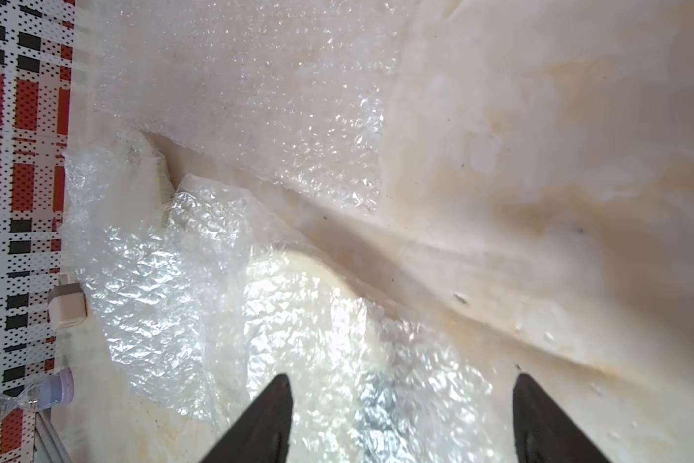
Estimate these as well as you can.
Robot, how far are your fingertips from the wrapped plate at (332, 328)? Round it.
7 cm
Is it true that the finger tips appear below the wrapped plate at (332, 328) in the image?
yes
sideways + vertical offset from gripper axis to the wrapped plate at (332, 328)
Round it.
left 3 cm, then down 3 cm
